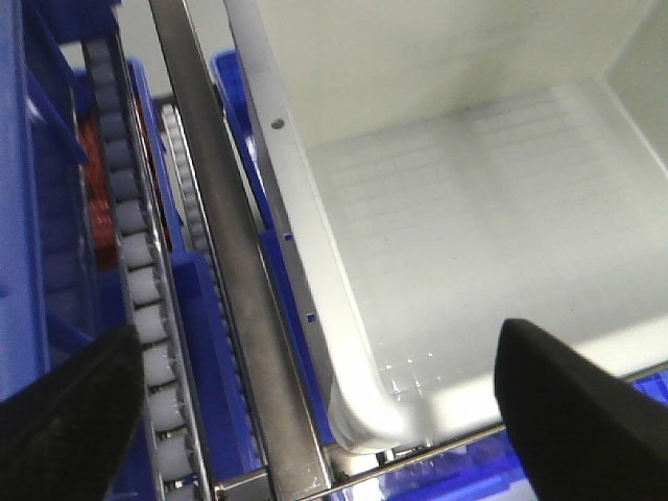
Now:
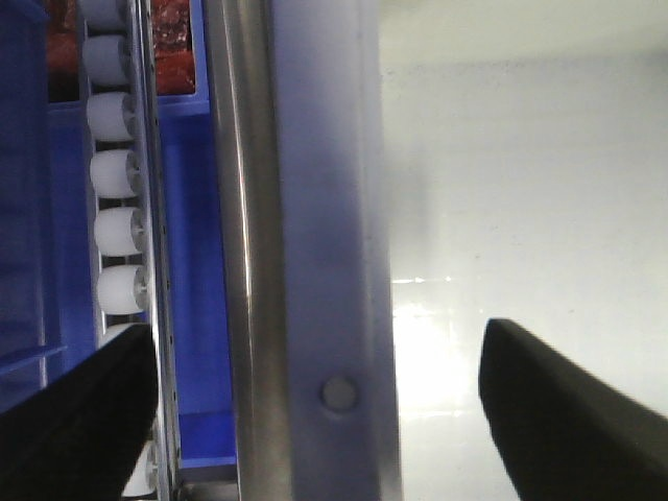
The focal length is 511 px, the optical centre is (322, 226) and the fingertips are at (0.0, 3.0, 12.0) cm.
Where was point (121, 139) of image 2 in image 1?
[146, 263]
